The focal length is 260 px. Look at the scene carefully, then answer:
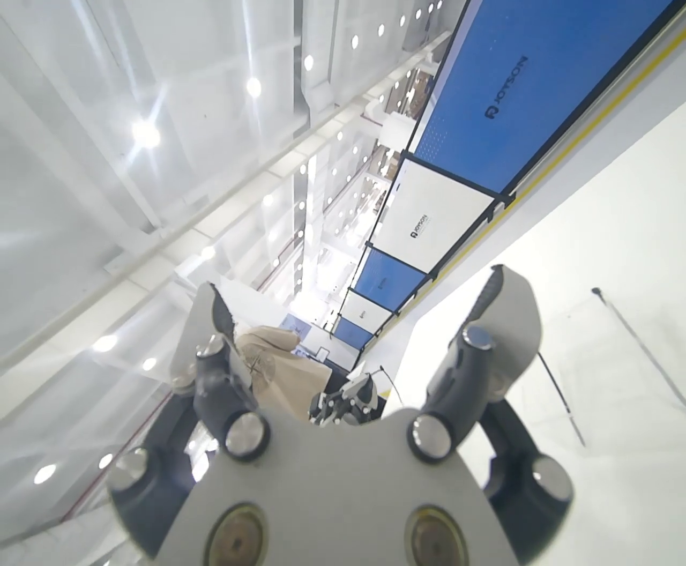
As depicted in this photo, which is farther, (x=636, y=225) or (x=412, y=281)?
(x=412, y=281)

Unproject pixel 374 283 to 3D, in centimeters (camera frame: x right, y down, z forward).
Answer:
(41.8, 22.5, 387.7)

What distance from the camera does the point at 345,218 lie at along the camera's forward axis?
6458mm

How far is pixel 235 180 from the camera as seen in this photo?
4.68m

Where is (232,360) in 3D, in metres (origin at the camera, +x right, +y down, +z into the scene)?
(-0.039, 0.030, 0.079)

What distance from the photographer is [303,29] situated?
412.7 centimetres

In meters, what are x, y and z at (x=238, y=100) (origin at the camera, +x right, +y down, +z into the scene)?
(-1.823, -2.786, 3.948)

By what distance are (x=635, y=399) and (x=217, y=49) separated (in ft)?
16.08

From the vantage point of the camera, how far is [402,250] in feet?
10.37

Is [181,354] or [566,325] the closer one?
[181,354]

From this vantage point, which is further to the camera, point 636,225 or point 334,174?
point 334,174

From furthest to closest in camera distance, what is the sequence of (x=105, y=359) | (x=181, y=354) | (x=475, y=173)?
(x=105, y=359)
(x=475, y=173)
(x=181, y=354)

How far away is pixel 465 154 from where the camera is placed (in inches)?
83.58

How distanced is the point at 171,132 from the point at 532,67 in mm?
4170

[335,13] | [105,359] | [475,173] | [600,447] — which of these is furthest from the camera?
[335,13]

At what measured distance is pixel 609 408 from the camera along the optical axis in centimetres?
18.8

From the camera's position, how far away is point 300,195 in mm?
6164

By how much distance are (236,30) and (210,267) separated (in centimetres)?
383.2

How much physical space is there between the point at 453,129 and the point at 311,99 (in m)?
4.15

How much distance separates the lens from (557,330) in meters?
0.27

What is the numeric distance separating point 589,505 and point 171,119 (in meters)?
4.65

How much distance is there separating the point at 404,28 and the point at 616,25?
20.542ft

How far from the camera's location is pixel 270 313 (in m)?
5.02
